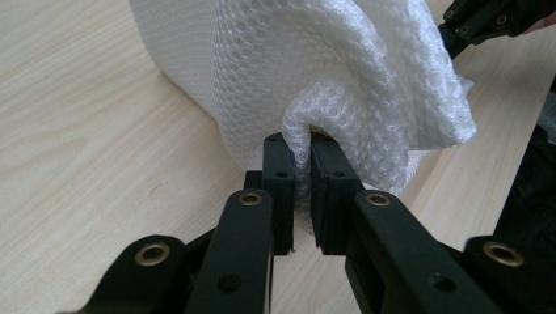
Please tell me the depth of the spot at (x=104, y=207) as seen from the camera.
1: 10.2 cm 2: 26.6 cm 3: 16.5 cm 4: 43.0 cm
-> 3: 16.5 cm
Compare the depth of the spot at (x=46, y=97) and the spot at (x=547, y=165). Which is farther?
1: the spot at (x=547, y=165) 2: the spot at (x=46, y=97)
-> 1: the spot at (x=547, y=165)
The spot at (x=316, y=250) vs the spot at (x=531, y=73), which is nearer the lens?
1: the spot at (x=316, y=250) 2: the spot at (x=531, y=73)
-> 1: the spot at (x=316, y=250)
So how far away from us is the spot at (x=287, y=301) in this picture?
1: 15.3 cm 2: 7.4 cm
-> 1: 15.3 cm
